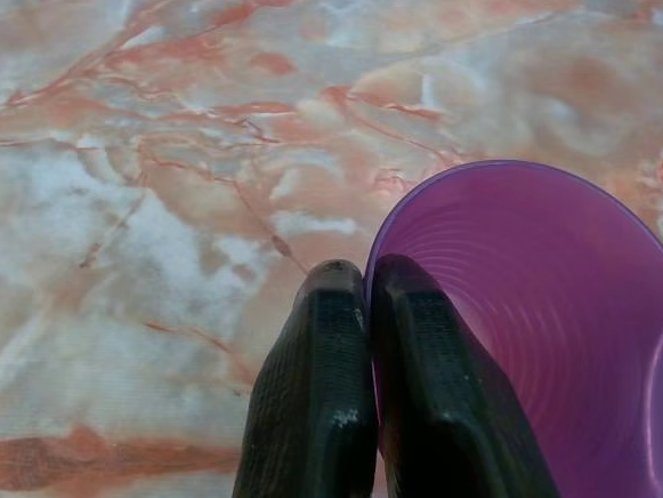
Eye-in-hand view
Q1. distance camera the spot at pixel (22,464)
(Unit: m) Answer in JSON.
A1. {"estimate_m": 0.153}

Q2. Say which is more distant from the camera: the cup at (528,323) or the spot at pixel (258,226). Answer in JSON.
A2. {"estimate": "spot at pixel (258,226)"}

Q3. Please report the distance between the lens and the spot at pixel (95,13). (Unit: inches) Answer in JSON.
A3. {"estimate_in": 11.8}

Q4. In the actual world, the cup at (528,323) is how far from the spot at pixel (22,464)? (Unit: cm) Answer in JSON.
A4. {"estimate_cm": 16.7}

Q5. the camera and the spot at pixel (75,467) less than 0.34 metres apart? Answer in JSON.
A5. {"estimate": true}

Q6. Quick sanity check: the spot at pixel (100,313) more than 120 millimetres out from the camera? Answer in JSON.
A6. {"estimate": true}

